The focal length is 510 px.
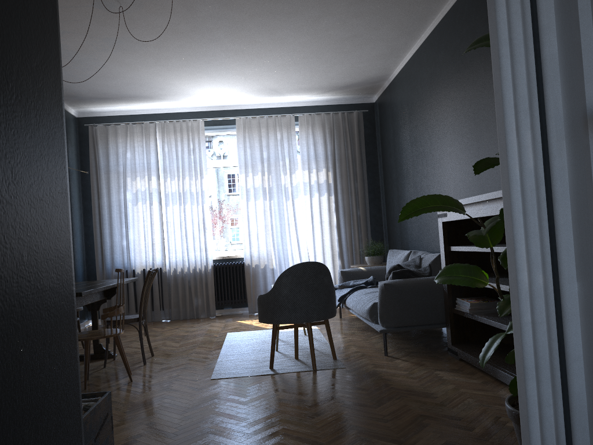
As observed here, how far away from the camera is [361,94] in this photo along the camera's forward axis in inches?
287

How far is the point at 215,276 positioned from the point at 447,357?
13.2 feet

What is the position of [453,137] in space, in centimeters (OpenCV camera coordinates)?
(144, -85, 471)

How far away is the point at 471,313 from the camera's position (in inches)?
142

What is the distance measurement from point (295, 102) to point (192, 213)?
219 centimetres

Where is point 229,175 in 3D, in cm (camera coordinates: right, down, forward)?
(-100, -82, 763)

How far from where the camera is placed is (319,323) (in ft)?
13.4

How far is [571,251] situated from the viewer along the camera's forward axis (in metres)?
0.71

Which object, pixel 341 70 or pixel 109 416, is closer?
pixel 109 416

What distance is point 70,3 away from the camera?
4.12 meters

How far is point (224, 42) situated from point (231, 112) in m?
2.34

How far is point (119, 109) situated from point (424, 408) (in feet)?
20.0

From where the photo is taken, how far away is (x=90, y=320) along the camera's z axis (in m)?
7.20

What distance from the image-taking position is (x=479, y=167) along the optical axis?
81.5 inches

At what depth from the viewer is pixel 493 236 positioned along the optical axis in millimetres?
1814

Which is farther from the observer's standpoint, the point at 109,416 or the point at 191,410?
the point at 191,410

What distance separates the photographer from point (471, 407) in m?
2.78

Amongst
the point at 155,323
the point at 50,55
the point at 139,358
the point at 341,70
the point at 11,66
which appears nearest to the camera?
the point at 11,66

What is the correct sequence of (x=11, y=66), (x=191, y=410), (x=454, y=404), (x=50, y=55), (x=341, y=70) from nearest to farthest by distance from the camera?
(x=11, y=66), (x=50, y=55), (x=454, y=404), (x=191, y=410), (x=341, y=70)

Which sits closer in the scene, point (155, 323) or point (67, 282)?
point (67, 282)

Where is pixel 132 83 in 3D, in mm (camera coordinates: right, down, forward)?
(-1967, -1766, 6173)

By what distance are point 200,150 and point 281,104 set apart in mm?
1371

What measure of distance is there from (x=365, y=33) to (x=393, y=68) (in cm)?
125
